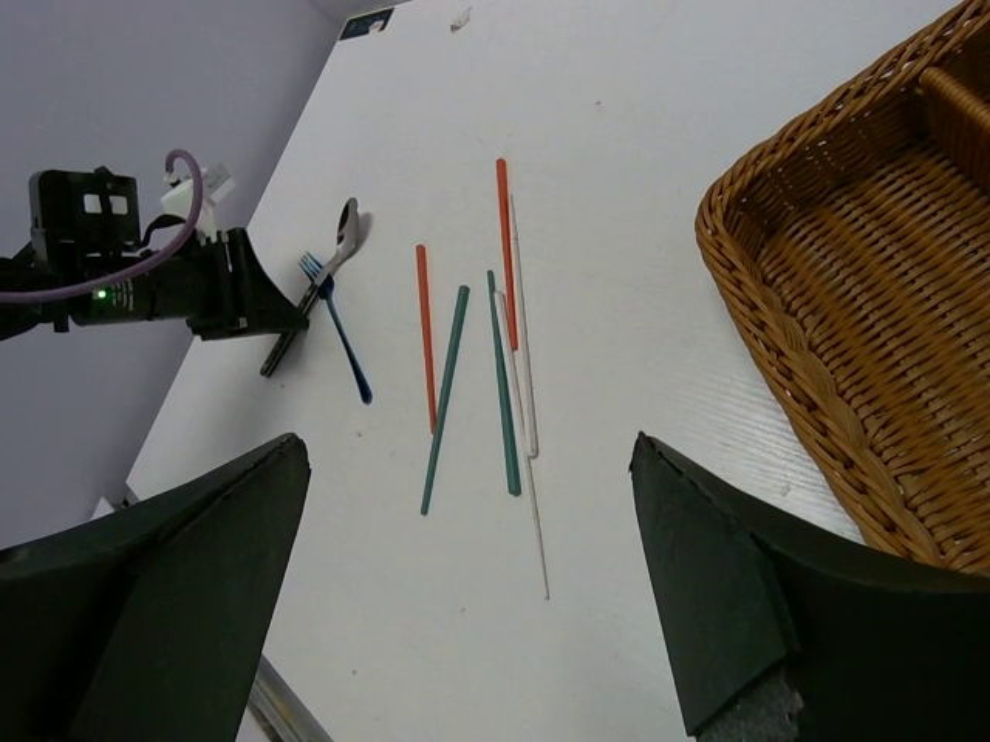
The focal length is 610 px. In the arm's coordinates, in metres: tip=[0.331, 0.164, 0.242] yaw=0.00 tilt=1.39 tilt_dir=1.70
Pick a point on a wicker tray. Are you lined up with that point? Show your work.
Wicker tray: at (843, 235)
Where the gripper would land if lowered straight down: (740, 572)
Error right in the image ≈ 0.090 m
Error up in the image ≈ 0.169 m
Image right, in the arm's axes = (cos(yaw), sin(yaw)) = (cos(0.00), sin(0.00)) = (1.000, 0.000)
Image up, in the arm's axes = (-sin(yaw), cos(yaw)) = (0.000, 1.000)
Move = error right · image right + error up · image up = 0.090 · (1.000, 0.000) + 0.169 · (0.000, 1.000) = (0.090, 0.169) m
New position = tip + move = (0.331, 0.164) + (0.090, 0.169) = (0.421, 0.333) m
Length of the move = √(0.090² + 0.169²) = 0.191 m
Lined up (within 0.02 m)? 0.191 ≥ 0.02, so no
